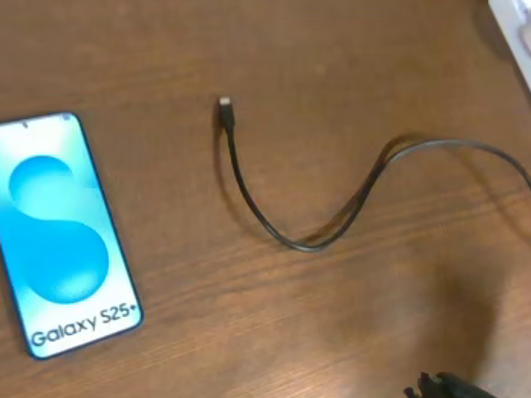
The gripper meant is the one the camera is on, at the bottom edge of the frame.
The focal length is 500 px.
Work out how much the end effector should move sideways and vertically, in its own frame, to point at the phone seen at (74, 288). left: 0.08 m, then down: 0.11 m
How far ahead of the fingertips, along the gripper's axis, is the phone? ~0.20 m
